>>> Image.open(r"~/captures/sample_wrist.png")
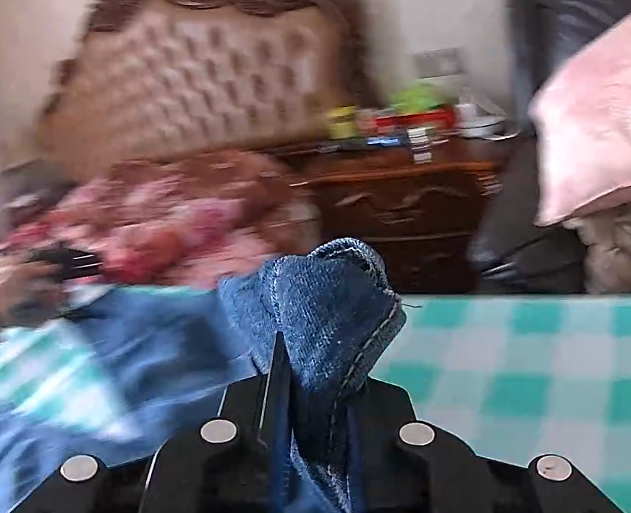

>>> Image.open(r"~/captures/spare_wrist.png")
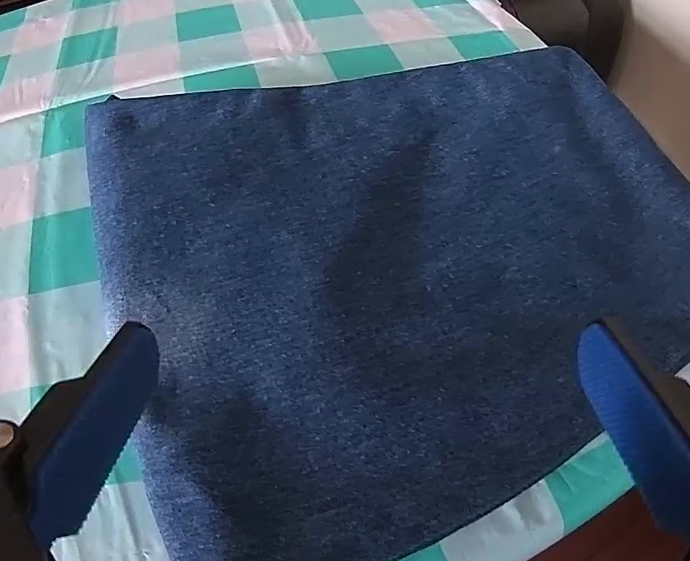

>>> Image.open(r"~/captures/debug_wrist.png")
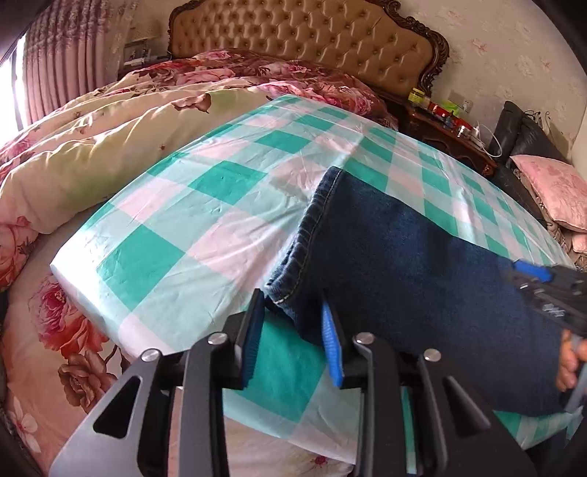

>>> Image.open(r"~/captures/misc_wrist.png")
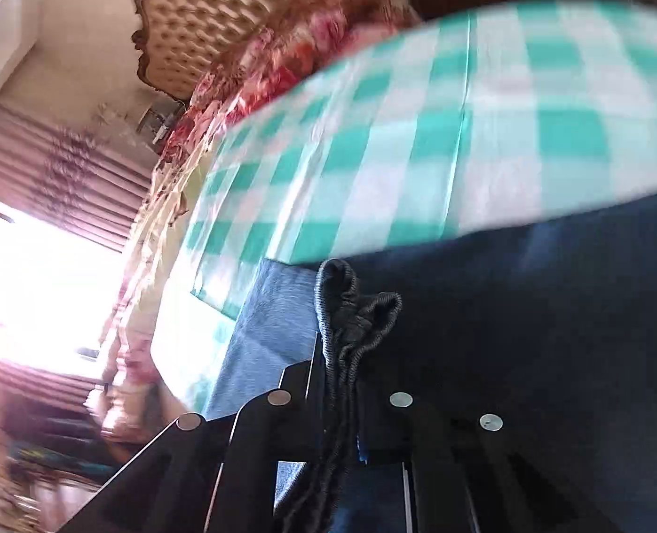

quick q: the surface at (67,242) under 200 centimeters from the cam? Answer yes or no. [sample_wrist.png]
yes
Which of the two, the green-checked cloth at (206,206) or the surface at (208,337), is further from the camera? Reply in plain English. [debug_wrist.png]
The green-checked cloth at (206,206), by depth.
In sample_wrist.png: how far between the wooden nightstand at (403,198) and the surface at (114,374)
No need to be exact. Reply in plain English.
Around 79 centimeters.
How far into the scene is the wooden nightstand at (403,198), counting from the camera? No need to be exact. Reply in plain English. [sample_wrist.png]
About 109 centimeters.
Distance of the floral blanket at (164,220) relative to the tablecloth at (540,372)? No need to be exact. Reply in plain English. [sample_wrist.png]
Just about 105 centimeters.
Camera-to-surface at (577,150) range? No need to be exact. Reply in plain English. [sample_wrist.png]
Looks like 51 centimeters.
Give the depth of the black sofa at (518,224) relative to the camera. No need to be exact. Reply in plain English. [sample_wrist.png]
Approximately 63 centimeters.
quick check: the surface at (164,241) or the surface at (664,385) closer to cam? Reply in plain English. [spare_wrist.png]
The surface at (664,385) is the nearer one.
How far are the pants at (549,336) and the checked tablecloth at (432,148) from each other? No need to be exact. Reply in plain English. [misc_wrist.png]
18 centimeters
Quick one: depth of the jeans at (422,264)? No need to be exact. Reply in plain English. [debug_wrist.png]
It's about 16 centimeters away.
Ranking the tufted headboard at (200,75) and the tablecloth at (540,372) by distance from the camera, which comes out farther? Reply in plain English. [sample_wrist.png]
Looks like the tufted headboard.
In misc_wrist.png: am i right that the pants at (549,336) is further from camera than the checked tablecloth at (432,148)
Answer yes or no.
no
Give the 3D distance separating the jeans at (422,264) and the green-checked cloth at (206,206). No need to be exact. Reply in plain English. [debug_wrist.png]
About 18 centimeters apart.
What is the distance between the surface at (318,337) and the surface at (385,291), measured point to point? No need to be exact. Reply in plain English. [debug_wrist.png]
The distance is about 5 centimeters.
